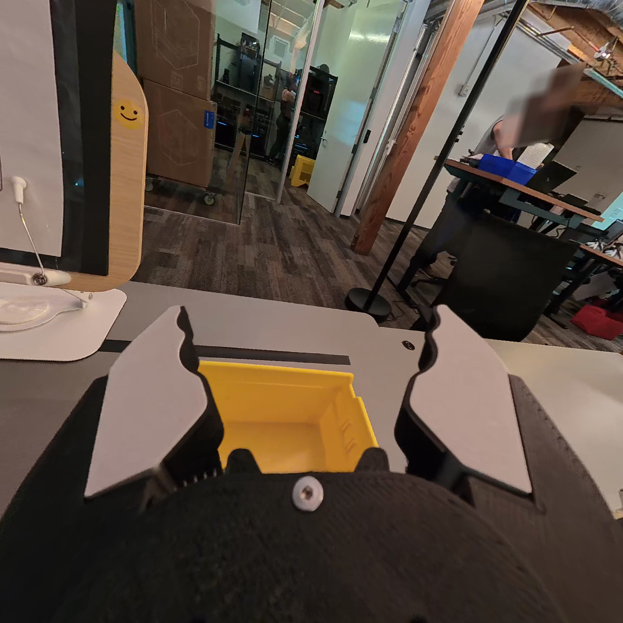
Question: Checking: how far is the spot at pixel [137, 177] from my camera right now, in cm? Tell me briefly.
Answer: Around 27 centimeters.

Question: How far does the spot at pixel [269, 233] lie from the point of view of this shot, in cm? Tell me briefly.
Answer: 280 centimeters from the camera.

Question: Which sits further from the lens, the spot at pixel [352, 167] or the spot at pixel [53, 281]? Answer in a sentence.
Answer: The spot at pixel [352, 167] is deeper.

